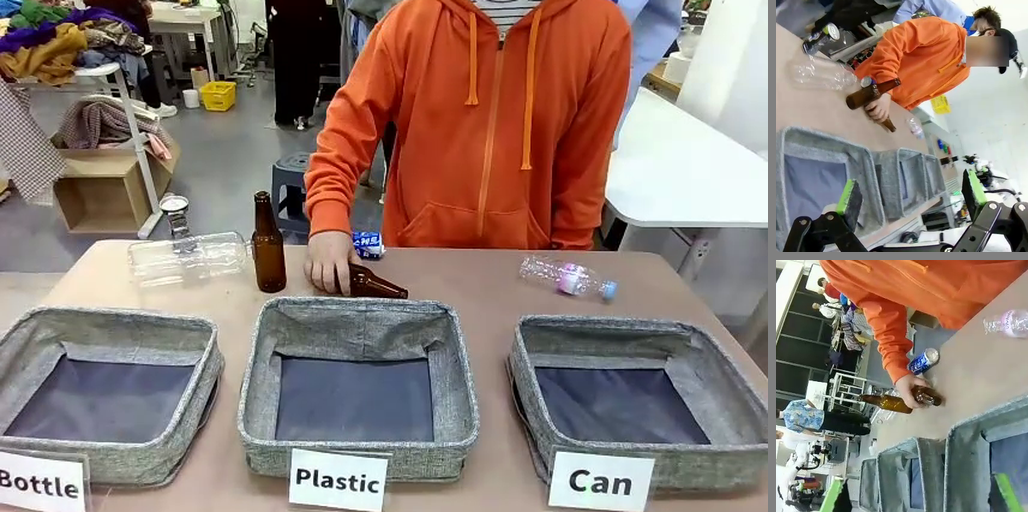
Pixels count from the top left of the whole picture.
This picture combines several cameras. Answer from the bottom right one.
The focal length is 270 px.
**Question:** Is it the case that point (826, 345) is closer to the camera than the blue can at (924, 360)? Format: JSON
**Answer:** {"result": false}

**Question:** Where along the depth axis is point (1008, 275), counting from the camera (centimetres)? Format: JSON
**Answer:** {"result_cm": 55.7}

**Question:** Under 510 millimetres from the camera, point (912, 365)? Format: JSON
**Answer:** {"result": false}

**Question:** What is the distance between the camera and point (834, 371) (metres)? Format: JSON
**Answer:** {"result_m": 6.452}

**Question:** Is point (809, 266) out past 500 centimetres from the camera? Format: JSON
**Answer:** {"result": true}

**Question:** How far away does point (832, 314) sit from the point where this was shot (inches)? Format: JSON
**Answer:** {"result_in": 227.4}

